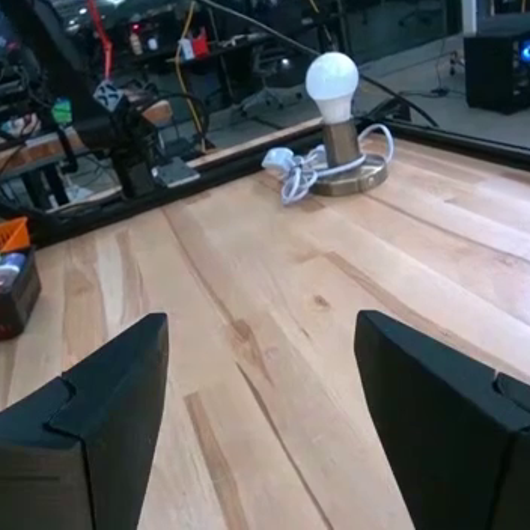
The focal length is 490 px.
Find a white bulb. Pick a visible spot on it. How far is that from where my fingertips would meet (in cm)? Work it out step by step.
Where the fingertips would meet: at (274, 339), depth ≈ 10.9 cm
White bulb: at (335, 73), depth ≈ 57.3 cm
Forward = object depth - fingertip depth = 57.3 - 10.9 = 46.4 cm
Right of the fingertips ≈ 11.6 cm
Down from the fingertips ≈ -23.1 cm
Straight-line distance = sqrt(forward^2 + right^2 + down^2) = sqrt(46.4^2 + 11.6^2 + (-23.1)^2) = 53.1 cm
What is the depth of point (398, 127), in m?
0.714
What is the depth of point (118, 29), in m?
3.711
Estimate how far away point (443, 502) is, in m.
0.073
